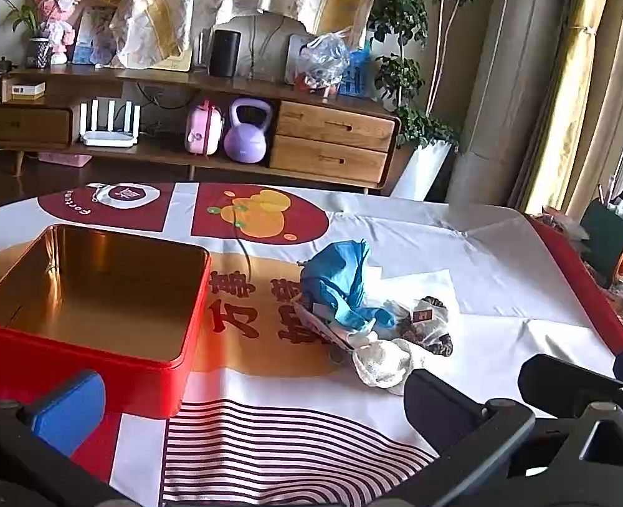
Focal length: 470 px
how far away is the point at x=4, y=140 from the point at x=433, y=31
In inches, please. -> About 76.3 in apart.
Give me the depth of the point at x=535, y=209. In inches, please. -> It's 75.0 in away.
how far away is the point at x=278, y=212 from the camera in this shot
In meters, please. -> Depth: 0.743 m.
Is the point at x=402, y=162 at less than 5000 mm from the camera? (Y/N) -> Y
